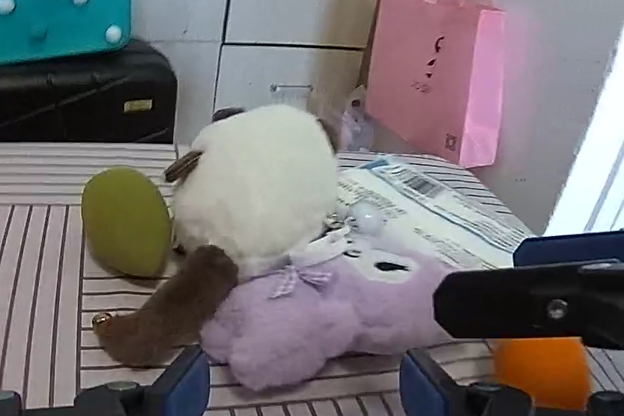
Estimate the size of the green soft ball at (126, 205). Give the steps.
Physical size ≈ 4.8 cm
Edges: (126, 168), (126, 275)
Apparent size = 275 - 168 = 107 px
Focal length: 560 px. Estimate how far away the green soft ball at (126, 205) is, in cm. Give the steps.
Distance from the camera = focal length × physical size / apparent size = 560 × 4.8 / 107 = 25.1 cm
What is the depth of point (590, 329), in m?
0.12
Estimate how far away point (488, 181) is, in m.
0.91
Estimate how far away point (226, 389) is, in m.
0.20
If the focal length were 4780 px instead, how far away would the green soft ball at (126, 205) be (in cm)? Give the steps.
Distance from the camera = focal length × physical size / apparent size = 4780 × 4.8 / 107 = 214.4 cm
